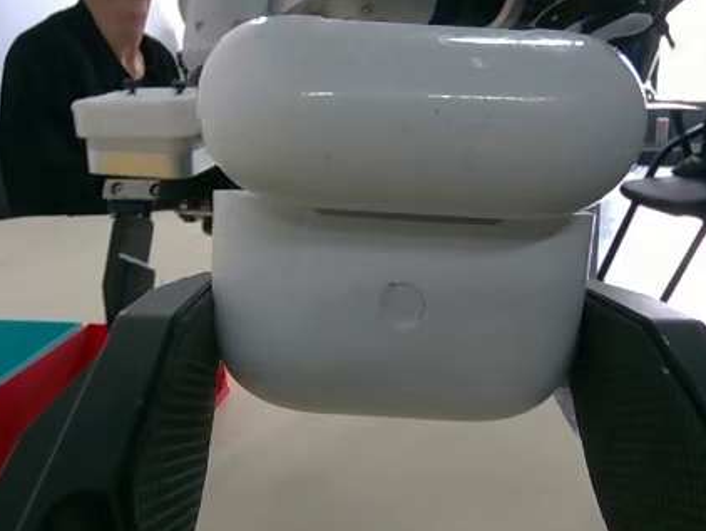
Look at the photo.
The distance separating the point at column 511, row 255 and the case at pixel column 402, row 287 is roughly 1.4 cm.
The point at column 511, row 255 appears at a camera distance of 8.3 cm.
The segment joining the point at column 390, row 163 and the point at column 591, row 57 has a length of 2.6 cm.
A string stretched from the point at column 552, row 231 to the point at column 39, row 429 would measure 6.2 cm.
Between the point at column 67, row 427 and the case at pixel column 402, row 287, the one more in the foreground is the point at column 67, row 427.
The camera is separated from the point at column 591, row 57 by 7.6 cm.
